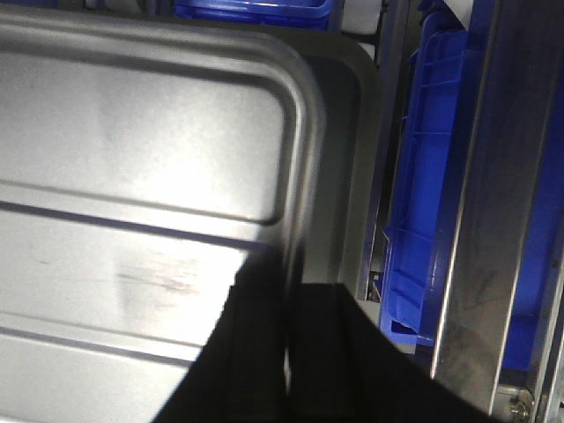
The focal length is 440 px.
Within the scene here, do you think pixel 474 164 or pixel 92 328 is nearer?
pixel 92 328

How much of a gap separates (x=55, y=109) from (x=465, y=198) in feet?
0.64

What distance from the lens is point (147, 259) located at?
13.1 cm

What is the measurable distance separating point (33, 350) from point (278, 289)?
0.09 m

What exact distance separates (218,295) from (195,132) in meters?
0.05

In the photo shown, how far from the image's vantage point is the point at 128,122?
0.12 meters

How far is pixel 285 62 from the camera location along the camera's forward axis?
4.22 inches

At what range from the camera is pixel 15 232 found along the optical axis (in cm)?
13.4

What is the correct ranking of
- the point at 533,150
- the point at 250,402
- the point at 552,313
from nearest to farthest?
1. the point at 250,402
2. the point at 533,150
3. the point at 552,313

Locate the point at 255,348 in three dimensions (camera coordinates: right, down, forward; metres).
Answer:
(-0.005, 0.030, 0.085)

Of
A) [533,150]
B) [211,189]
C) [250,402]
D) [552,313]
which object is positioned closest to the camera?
[250,402]

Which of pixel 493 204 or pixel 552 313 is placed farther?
pixel 552 313

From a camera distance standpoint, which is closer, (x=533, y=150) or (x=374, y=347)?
(x=374, y=347)

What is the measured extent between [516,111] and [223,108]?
0.17 meters

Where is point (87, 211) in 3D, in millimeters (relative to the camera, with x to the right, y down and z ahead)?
(-57, 4, 129)

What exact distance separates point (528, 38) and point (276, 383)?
213mm

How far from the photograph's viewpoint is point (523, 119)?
21.9 cm

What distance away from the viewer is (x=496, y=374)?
238 millimetres

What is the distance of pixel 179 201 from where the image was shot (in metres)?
0.12

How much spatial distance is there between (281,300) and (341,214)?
0.561 ft

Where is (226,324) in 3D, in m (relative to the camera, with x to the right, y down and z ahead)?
(-0.012, 0.028, 0.095)

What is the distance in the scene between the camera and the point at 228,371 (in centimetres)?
7.9

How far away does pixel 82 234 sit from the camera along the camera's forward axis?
131 mm
